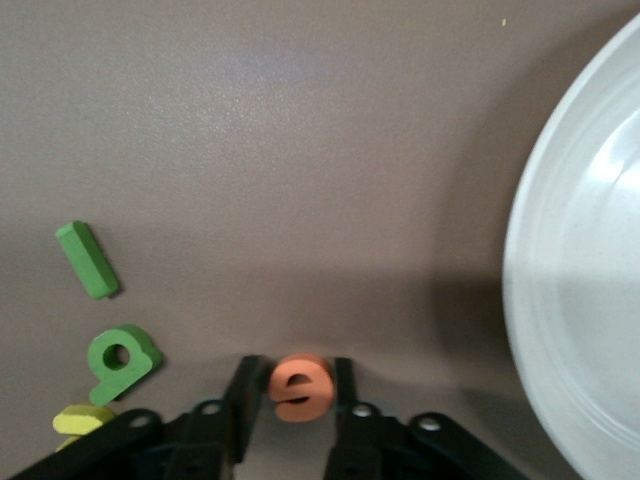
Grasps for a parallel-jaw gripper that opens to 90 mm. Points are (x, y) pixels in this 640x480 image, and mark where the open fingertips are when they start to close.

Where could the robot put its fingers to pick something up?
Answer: [[60, 277], [124, 241]]

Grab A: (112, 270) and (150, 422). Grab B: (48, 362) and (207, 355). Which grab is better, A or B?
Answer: B

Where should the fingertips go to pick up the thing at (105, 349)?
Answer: [[97, 319], [146, 394]]

